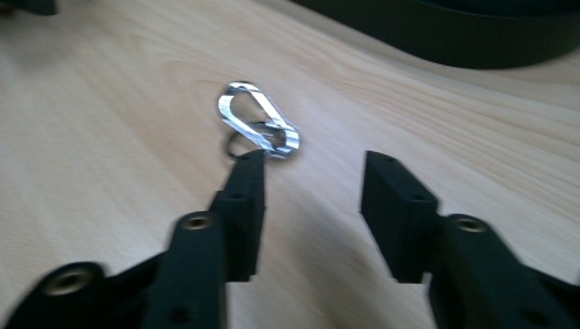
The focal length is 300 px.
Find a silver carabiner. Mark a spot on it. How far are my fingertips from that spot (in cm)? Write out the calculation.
Where the fingertips would meet: at (313, 181), depth ≈ 11.2 cm
Silver carabiner: at (277, 125), depth ≈ 14.5 cm
Forward = object depth − fingertip depth = 14.5 − 11.2 = 3.3 cm
Right of the fingertips ≈ -1.5 cm
Down from the fingertips ≈ -2.5 cm
Distance = √(forward² + right² + down²) = √(3.3² + (-1.5)² + (-2.5)²) = 4.4 cm
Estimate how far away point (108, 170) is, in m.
0.15
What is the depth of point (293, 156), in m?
0.14
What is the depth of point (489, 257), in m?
0.06
